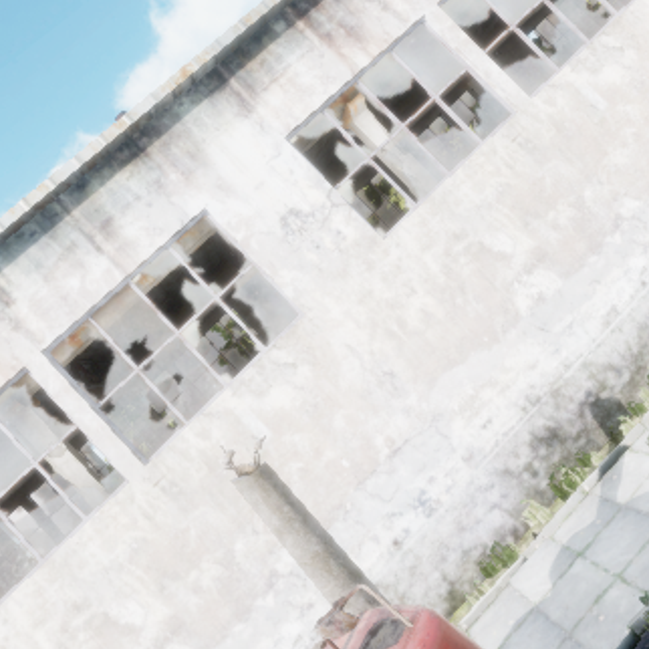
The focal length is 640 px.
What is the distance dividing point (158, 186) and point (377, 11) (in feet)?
17.9

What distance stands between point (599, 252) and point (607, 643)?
22.1 feet

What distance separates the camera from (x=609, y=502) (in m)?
10.5

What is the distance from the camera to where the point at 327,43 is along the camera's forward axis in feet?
38.9

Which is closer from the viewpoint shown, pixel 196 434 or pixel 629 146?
pixel 196 434

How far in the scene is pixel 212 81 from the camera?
1157 cm

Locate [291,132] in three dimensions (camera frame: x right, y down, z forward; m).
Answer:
(-0.64, -3.63, 11.73)

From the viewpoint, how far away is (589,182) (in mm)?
12271

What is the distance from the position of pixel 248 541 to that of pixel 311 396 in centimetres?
260

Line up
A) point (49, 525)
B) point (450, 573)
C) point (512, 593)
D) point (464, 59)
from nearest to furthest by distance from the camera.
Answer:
point (512, 593) → point (450, 573) → point (464, 59) → point (49, 525)

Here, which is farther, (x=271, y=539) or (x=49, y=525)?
(x=49, y=525)

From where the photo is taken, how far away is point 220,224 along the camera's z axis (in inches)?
454

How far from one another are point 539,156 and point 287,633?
9.59 m

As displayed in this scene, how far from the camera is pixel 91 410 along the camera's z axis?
36.0 feet

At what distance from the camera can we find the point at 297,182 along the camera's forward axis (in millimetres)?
11626

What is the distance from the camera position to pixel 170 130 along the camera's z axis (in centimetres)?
1142

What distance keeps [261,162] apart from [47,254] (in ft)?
13.5

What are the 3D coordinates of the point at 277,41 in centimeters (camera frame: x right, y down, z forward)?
(-92, -541, 1176)

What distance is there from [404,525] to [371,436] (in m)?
1.57

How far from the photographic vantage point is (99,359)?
2680cm

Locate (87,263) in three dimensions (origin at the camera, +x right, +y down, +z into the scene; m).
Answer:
(-4.17, -1.12, 11.11)

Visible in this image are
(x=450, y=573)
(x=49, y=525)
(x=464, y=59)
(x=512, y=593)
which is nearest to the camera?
(x=512, y=593)

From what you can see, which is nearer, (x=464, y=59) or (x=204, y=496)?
(x=204, y=496)
